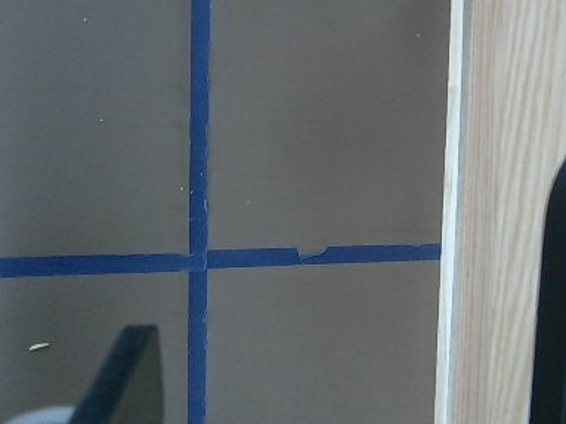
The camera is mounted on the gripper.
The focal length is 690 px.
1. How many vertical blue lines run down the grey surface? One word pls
One
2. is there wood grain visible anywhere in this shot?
Yes, on the right side
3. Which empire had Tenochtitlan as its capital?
Tenochtitlan was the capital of the Aztec Empire.
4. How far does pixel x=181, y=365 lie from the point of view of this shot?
379 millimetres
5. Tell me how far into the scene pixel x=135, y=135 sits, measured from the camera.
357 millimetres
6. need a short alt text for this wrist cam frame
Grey surface with crossing blue lines, a pale wooden piece along the right and dark blurry shapes at the bottom left and right edge.
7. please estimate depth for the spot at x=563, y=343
135 millimetres
